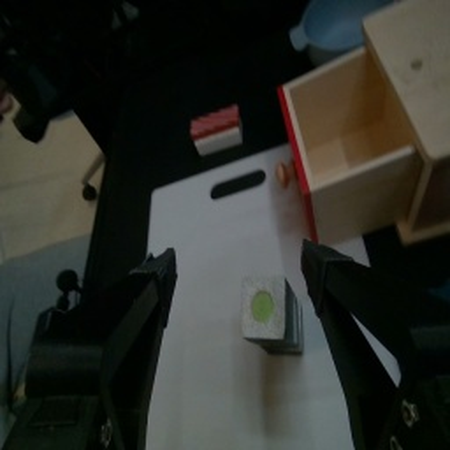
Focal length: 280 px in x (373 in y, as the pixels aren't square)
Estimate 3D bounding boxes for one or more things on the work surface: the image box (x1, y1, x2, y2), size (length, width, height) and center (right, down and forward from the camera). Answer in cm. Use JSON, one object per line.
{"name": "red and white block", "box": [190, 105, 243, 156], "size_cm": [7.1, 3.1, 2.7], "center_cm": [-1.0, -9.9, 39.6]}

